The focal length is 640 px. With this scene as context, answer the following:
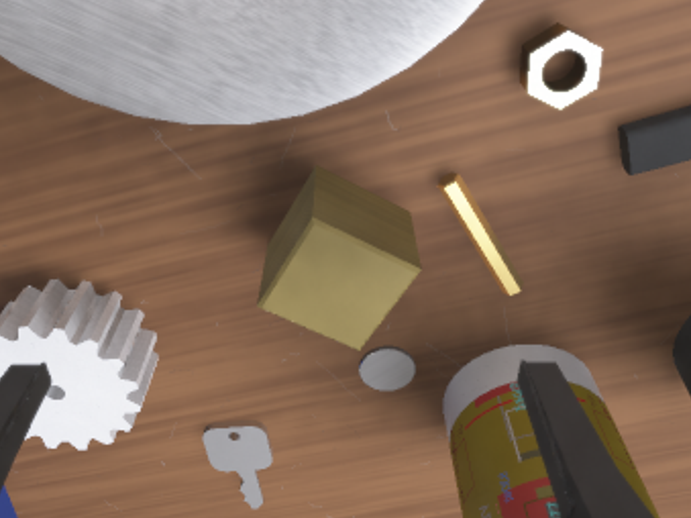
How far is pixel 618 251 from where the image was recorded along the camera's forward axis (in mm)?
185

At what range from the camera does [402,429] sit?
0.743 ft

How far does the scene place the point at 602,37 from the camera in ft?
0.494

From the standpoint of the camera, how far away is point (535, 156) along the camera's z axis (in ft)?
0.551

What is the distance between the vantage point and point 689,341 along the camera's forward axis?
0.642 feet
